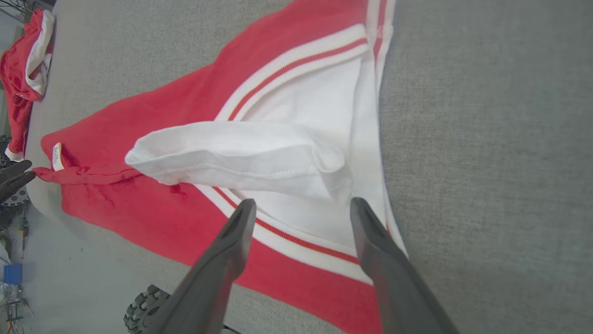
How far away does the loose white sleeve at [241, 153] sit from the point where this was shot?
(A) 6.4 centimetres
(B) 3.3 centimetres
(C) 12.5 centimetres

C

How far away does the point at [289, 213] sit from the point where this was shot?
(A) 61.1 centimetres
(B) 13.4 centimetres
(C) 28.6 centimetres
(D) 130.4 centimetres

B

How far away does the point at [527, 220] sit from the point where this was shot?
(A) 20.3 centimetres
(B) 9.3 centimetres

B

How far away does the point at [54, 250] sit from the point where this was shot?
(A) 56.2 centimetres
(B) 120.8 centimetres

B

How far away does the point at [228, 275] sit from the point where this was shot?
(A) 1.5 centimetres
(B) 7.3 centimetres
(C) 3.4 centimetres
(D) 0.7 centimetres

B

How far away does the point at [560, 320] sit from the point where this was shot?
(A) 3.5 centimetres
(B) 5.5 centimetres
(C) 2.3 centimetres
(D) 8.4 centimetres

D

